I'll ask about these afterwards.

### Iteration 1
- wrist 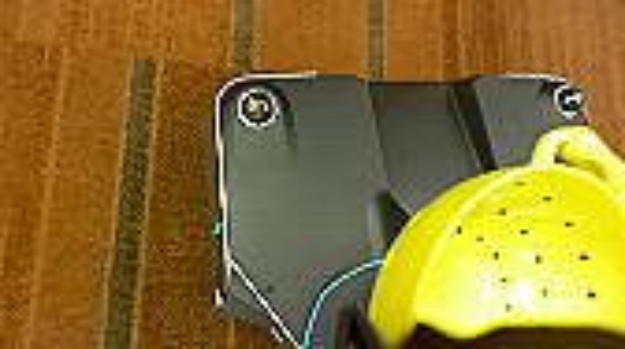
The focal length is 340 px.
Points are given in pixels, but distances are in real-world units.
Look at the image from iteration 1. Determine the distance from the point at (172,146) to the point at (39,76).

about 28.3 centimeters


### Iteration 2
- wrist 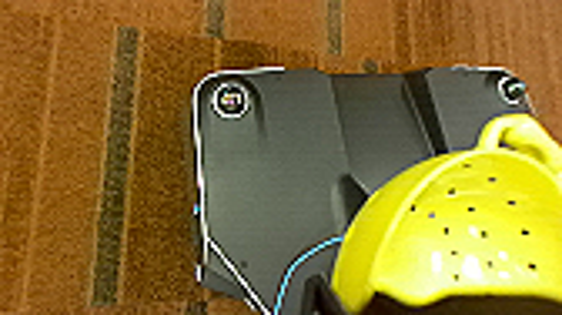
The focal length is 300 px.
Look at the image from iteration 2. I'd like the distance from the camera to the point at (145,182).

about 67.4 centimeters

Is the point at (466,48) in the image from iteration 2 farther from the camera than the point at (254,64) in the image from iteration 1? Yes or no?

yes

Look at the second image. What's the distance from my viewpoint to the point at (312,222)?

about 43.1 centimeters

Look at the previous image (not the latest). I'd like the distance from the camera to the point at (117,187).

about 66.1 centimeters

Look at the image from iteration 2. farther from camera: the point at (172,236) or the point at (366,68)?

the point at (366,68)

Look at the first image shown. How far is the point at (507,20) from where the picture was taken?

about 98.1 centimeters

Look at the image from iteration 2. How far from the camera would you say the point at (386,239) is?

about 15.5 centimeters

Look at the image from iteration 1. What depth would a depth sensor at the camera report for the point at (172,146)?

about 69.5 centimeters

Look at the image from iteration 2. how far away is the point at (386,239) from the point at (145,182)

about 62.8 centimeters

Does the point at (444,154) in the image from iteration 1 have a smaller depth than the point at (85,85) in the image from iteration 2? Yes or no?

yes

